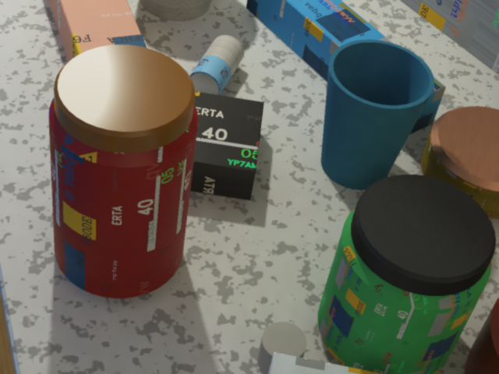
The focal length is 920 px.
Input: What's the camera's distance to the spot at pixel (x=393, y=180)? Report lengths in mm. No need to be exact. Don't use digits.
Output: Five hundred five millimetres.
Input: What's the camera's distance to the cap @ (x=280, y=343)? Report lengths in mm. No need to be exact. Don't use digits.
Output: Five hundred seventeen millimetres.
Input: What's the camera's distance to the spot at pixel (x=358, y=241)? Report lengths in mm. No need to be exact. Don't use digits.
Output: Four hundred seventy-nine millimetres.
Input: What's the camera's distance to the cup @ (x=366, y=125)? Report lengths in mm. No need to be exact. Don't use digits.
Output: Five hundred eighty-five millimetres.
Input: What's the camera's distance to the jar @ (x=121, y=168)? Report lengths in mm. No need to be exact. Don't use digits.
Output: Four hundred sixty-four millimetres.
